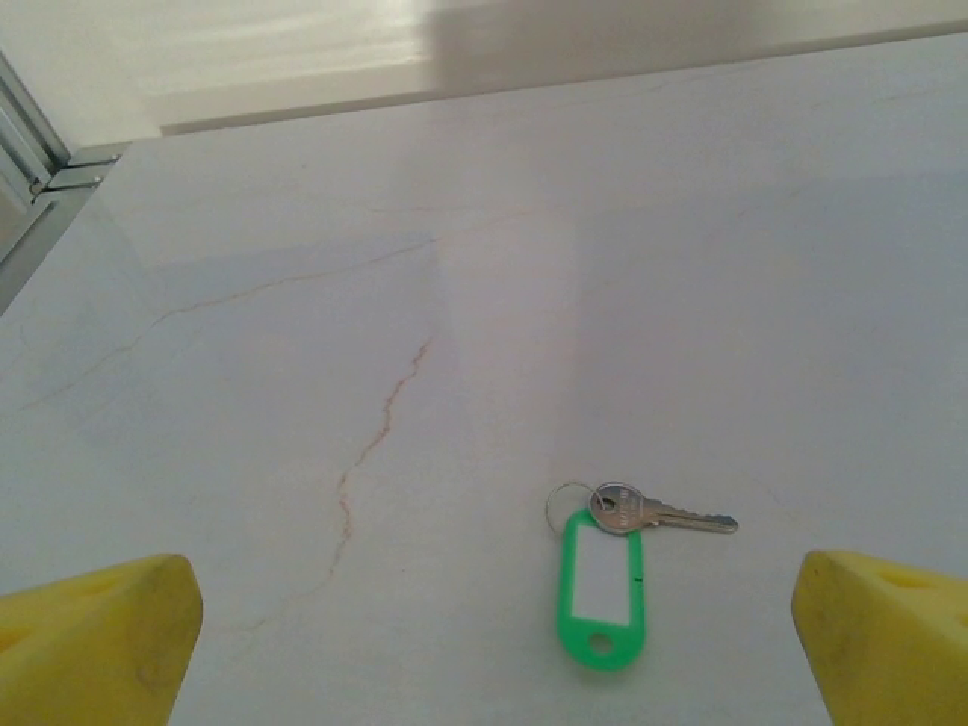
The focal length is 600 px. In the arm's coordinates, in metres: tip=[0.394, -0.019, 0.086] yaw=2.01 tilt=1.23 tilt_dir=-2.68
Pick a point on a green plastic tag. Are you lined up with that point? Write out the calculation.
Green plastic tag: at (602, 587)
Going straight down, the gripper lands at: (522, 709)
Offset right in the picture ≈ 0.024 m
Offset up in the picture ≈ 0.027 m
Picture right, in the arm's axes = (cos(yaw), sin(yaw)) = (cos(2.01), sin(2.01)) = (-0.425, 0.905)
Picture up, in the arm's axes = (-sin(yaw), cos(yaw)) = (-0.905, -0.425)
Move = offset right · picture right + offset up · picture up = 0.024 · (-0.425, 0.905) + 0.027 · (-0.905, -0.425) = (-0.035, 0.010) m
Goal = tip + move = (0.394, -0.019) + (-0.035, 0.010) = (0.359, -0.009) m
Length of the move = √((-0.035)² + 0.010²) = 0.036 m
Lined up (within 0.02 m)? 0.036 ≥ 0.02, so no
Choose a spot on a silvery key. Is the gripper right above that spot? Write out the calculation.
Silvery key: at (666, 516)
Going straight down, the gripper lands at: (522, 709)
Offset right in the picture ≈ 0.045 m
Offset up in the picture ≈ 0.049 m
Picture right, in the arm's axes = (cos(yaw), sin(yaw)) = (cos(2.01), sin(2.01)) = (-0.425, 0.905)
Picture up, in the arm's axes = (-sin(yaw), cos(yaw)) = (-0.905, -0.425)
Move = offset right · picture right + offset up · picture up = 0.045 · (-0.425, 0.905) + 0.049 · (-0.905, -0.425) = (-0.063, 0.020) m
Goal = tip + move = (0.394, -0.019) + (-0.063, 0.020) = (0.331, 0.001) m
Length of the move = √((-0.063)² + 0.020²) = 0.066 m
Lined up (within 0.02 m)? 0.066 ≥ 0.02, so no
